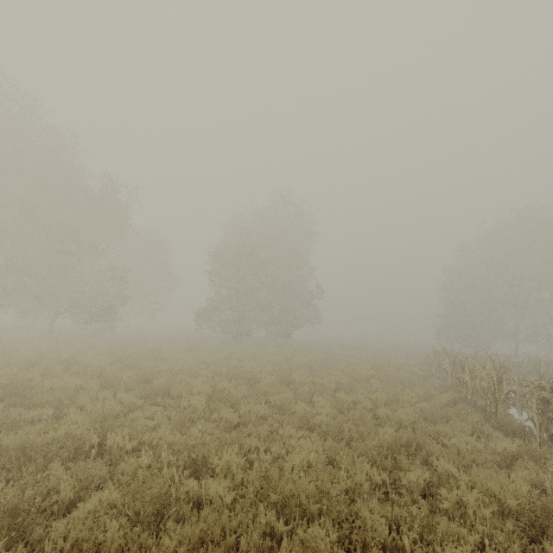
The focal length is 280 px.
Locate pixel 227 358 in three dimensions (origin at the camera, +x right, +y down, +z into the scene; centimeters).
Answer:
(-291, 486, 1645)

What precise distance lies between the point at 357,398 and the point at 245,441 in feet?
17.9

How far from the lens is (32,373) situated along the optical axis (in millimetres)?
9914

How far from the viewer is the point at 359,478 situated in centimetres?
425

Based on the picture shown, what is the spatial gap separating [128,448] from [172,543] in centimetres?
232

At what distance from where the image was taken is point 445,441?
6.26 m

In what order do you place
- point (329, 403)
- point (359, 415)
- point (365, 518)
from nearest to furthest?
point (365, 518) → point (359, 415) → point (329, 403)

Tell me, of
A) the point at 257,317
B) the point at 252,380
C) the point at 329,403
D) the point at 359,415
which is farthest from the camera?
the point at 257,317

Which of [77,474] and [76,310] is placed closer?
[77,474]

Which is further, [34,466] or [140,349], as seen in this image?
[140,349]

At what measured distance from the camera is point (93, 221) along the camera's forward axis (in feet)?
76.6

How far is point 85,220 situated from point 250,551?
27.2m

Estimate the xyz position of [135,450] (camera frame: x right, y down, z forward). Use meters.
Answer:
(-2.74, 3.38, 5.37)

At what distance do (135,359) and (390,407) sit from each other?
11034mm

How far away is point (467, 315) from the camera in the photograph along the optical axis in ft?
109

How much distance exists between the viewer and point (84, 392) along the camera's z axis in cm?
862

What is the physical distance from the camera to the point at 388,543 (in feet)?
11.7

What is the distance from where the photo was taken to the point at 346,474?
4.71 metres

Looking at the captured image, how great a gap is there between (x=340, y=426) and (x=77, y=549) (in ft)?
16.6

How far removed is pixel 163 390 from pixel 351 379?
7.99 metres

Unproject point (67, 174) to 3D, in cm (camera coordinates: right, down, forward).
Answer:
(-1762, -864, 2334)

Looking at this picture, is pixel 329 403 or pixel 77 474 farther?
pixel 329 403
